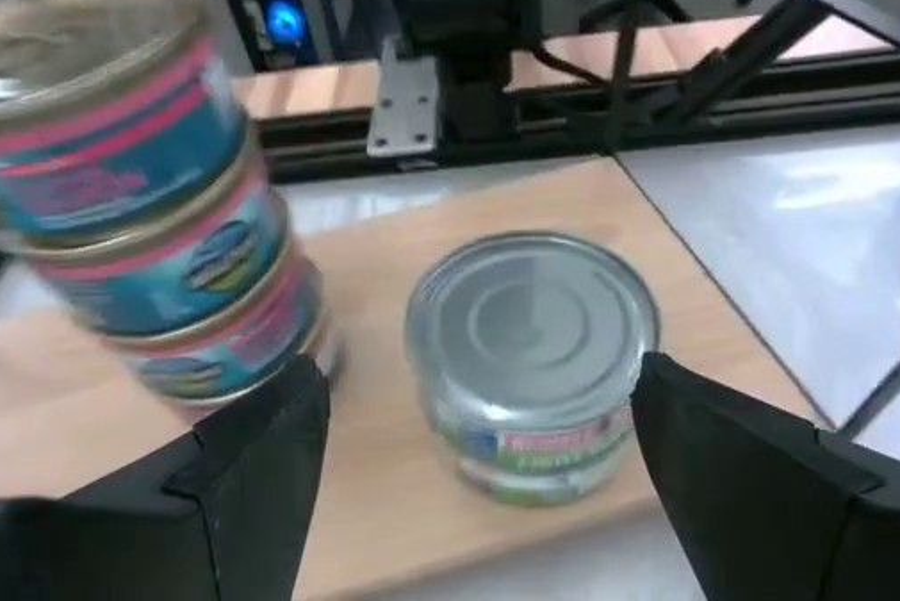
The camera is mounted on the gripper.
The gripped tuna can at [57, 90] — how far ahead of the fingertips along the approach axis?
~3.5 centimetres
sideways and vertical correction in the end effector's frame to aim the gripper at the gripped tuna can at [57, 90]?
left: 9.1 centimetres and up: 5.3 centimetres
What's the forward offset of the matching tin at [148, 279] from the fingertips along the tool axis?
~5.5 centimetres
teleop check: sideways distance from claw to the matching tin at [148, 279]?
left: 8.8 centimetres
